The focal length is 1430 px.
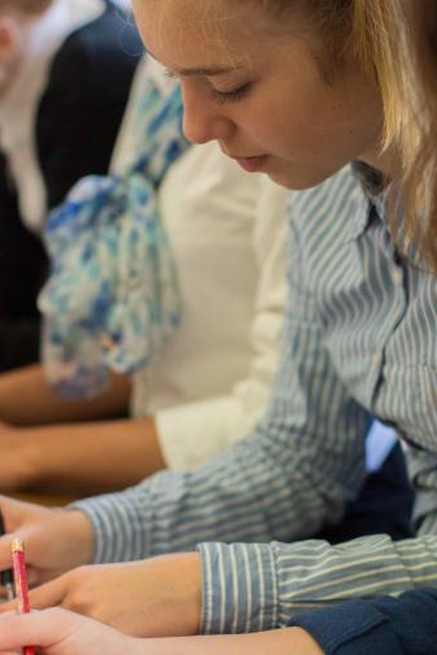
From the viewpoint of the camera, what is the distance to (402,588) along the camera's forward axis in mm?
1095

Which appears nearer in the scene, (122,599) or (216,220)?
(122,599)

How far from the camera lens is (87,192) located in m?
1.67

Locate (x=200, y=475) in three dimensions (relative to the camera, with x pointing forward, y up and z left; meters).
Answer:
(1.36, -0.14, 0.02)

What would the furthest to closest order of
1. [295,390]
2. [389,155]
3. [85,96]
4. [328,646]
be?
[85,96]
[295,390]
[389,155]
[328,646]

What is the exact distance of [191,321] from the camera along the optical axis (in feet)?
5.38

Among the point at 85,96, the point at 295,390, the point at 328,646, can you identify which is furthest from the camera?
the point at 85,96

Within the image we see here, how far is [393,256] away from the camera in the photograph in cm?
123

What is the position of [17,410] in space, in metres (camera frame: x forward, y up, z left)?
(1.84, -0.11, 0.26)

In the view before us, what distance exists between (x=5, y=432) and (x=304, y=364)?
0.37 meters

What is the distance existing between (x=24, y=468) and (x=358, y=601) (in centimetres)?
57

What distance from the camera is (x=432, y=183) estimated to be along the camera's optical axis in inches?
37.2

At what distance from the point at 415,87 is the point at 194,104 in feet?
0.59

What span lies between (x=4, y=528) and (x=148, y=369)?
1.64ft

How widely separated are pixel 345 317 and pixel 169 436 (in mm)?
306

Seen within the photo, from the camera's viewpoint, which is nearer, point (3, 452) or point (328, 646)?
point (328, 646)

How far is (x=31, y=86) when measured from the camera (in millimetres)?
2058

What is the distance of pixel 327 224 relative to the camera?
1333 millimetres

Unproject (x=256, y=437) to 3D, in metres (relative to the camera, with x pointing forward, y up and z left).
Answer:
(1.41, -0.11, -0.04)

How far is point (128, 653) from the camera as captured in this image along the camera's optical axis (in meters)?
0.92

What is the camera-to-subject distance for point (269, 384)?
1507mm

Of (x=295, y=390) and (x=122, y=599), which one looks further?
(x=295, y=390)

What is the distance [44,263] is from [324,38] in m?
1.28
